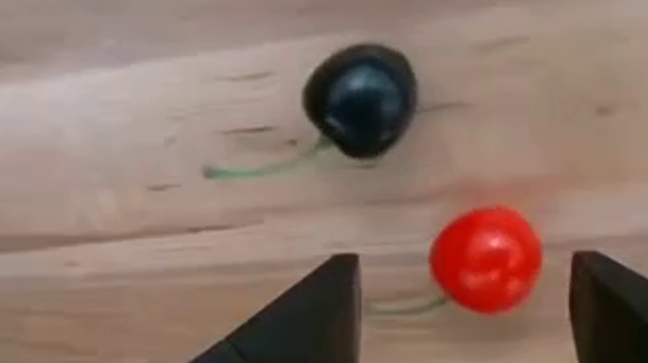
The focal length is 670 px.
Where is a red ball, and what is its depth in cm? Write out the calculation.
Location: (487, 256)
Edges: (450, 298), (526, 221)
Apparent size = sqrt((526 - 450)^2 + (298 - 221)^2) = 108 px
Real size: about 2.5 cm
Distance from the camera = focal length * real size / apparent size = 670 * 2.5 / 108 = 15.5 cm
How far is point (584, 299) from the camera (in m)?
0.096
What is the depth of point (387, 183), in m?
0.166
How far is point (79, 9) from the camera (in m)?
0.159
